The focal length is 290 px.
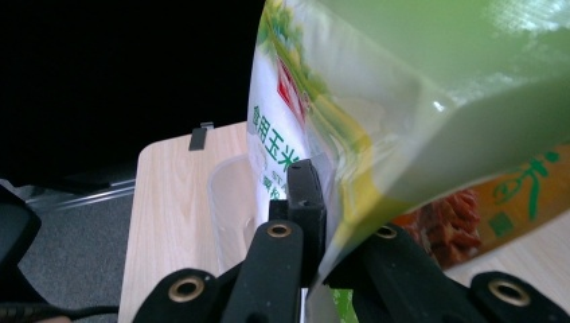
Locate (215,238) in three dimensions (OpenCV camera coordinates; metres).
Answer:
(-0.053, 0.059, 0.224)

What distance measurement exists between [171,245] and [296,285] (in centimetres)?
30.6

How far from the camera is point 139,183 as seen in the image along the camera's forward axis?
38.6cm

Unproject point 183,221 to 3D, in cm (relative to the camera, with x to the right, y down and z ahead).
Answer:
(-11.9, 7.0, 34.2)

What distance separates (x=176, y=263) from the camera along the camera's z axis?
1.014ft

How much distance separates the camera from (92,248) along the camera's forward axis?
41.21 inches

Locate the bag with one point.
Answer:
(377, 88)

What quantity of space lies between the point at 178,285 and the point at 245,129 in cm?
39.0

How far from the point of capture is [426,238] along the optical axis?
24.5cm

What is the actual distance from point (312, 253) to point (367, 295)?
0.018 meters

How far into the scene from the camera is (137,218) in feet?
1.147

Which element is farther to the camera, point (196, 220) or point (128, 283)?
point (196, 220)

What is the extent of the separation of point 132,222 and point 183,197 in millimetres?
65

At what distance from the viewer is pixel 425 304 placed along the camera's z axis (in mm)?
49

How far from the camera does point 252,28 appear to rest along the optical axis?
2.614ft

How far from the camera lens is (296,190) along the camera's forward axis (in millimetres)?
86

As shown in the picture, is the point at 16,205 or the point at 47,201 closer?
the point at 16,205
